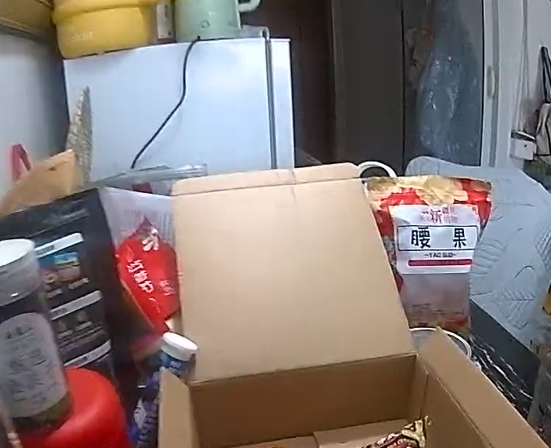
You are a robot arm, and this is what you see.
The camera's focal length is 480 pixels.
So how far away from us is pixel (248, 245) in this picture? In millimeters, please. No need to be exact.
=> 522 mm
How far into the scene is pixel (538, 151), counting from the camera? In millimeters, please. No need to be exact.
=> 1952 mm
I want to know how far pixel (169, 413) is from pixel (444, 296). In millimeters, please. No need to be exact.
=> 389 mm
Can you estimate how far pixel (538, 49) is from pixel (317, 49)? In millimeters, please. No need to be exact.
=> 2223 mm
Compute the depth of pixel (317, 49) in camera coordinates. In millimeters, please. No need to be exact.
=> 3861 mm
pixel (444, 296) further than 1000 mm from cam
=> No
